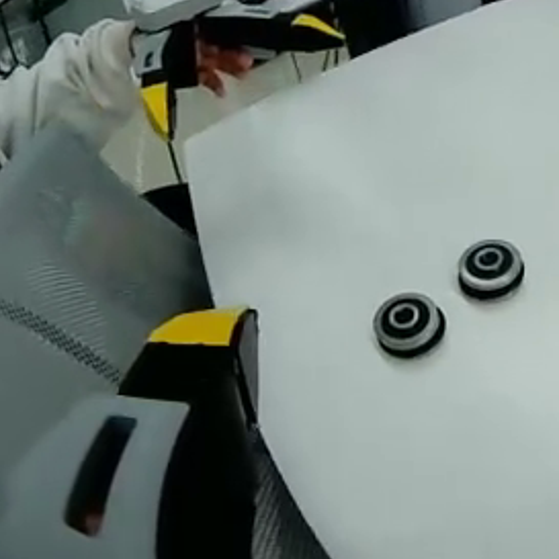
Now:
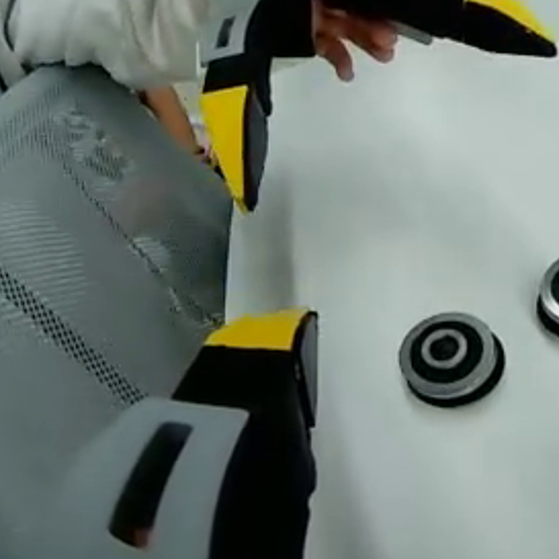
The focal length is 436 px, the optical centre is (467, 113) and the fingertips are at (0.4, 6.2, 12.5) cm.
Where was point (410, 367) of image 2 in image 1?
[381, 330]
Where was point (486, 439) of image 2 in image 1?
[440, 377]
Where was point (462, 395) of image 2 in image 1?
[419, 346]
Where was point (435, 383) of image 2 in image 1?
[399, 339]
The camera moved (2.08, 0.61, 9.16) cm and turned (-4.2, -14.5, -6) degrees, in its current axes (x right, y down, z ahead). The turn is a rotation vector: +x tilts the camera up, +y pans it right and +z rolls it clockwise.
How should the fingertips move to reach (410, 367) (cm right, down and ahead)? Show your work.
Same point in image 1: (381, 330)
Lens distortion: large, but it has little effect on this depth
Corrected for the turn = (381, 330) rotated by (4.2, 14.5, 6) degrees = (474, 283)
Disparity in y = 283 - 367 = -84 px
Pixels from centre = 283 - 113 = 170 px
Depth = (focal length × move down - pixels from centre × move ahead) / disparity = (436 × 0.61 - 170 × 9.16) / (-84) = (265.96 - 1557.2) / (-84) = -1291.24 / (-84) = 15.4 cm
Right of the camera ≈ -2.3 cm
Down from the camera ≈ 10.3 cm
Offset = (right, down, depth) - fingertips = (-2.3, 10.3, 15.4) - (0.4, 6.2, 12.5) = (-2.7, 4.1, 2.9) cm
Between the fingers? no
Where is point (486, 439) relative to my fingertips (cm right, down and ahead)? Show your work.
Same point in image 1: (440, 377)
Lens distortion: too large to triangulate
Depth by eye ≈ 13.5 cm
Right of the camera ≈ 0.7 cm
Down from the camera ≈ 12.7 cm
Offset = (right, down, depth) - fingertips = (0.7, 12.7, 13.5) - (0.4, 6.2, 12.5) = (0.3, 6.5, 1.0) cm
Between the fingers? no
